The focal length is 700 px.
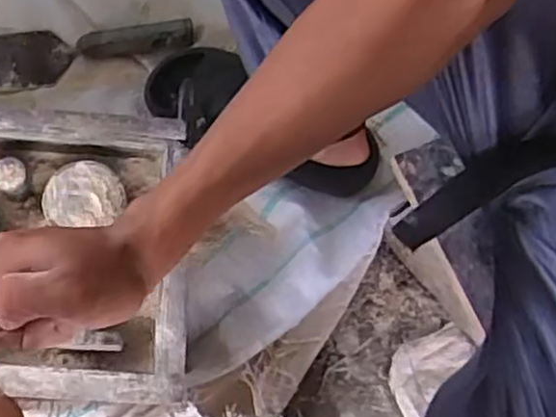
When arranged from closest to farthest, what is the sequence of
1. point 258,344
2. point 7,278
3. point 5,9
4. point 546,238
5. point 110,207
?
1. point 7,278
2. point 546,238
3. point 110,207
4. point 258,344
5. point 5,9

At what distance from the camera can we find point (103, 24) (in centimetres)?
78.5

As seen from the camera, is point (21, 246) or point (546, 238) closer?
point (21, 246)

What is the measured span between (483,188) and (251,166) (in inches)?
7.38

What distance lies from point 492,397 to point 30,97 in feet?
1.875

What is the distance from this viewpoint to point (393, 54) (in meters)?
0.383

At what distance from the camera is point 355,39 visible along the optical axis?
0.370m

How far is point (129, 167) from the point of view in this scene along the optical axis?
68.5 centimetres

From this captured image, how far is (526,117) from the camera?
0.478m

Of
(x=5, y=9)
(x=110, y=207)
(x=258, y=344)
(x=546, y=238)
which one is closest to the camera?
(x=546, y=238)

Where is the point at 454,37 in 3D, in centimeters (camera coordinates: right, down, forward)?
(9.1, -9.1, 38.5)

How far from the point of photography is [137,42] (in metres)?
0.778

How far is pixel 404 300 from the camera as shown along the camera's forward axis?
77.5 cm

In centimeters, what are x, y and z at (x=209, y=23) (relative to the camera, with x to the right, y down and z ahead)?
(-7.9, -21.5, 80.4)

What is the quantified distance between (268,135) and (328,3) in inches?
3.05

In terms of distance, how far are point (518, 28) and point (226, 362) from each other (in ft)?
1.302

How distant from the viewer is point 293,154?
0.385 meters

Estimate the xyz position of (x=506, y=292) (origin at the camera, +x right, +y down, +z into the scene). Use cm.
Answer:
(13.1, 4.8, 45.2)

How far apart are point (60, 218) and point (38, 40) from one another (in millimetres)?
275

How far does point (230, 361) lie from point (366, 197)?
0.749ft

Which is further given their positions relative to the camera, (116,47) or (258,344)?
(116,47)

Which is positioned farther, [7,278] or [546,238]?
[546,238]

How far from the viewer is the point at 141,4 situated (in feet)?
2.620
